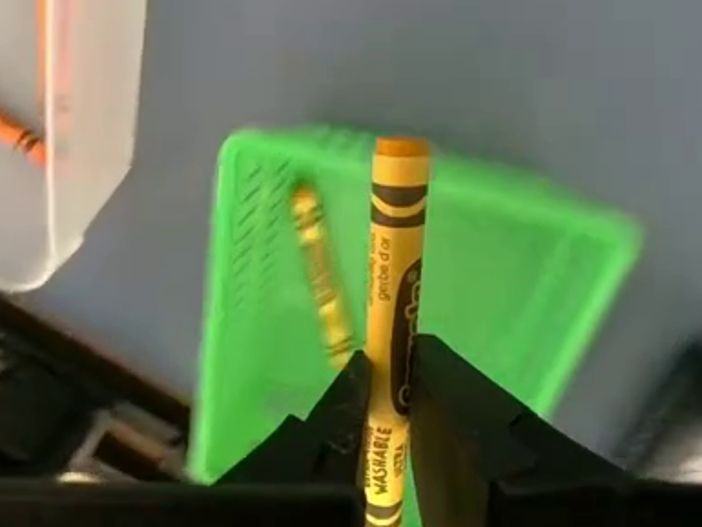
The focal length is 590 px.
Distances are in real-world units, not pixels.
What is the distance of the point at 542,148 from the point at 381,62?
2.46 inches

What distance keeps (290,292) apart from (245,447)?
7.2cm

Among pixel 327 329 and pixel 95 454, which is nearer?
pixel 327 329

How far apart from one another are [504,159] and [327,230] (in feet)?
0.233

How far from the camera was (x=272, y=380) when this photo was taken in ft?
0.892

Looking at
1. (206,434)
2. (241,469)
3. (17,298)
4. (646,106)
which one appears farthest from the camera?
(17,298)

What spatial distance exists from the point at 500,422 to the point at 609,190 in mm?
161

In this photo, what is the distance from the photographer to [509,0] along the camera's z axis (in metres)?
0.185

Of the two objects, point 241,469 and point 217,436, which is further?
point 217,436

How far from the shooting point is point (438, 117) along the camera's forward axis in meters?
0.207

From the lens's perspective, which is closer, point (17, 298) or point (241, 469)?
point (241, 469)

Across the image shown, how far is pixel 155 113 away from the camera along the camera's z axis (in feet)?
0.724

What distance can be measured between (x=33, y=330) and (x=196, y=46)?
0.164m

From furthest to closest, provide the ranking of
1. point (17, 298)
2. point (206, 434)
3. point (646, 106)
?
1. point (17, 298)
2. point (206, 434)
3. point (646, 106)

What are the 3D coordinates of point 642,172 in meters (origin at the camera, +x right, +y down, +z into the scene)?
(0.099, -0.031, 0.207)

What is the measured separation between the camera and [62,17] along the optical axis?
143 millimetres

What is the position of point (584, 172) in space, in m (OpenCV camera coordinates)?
(0.080, -0.032, 0.210)

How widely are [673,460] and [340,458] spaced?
0.191 m

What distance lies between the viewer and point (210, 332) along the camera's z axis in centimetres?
19.5

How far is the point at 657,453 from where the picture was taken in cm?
22.6

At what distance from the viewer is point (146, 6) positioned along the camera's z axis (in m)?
0.200

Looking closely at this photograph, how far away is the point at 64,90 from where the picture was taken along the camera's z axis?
5.97 inches

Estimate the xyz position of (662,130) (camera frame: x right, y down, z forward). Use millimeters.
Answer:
(101, -43, 199)
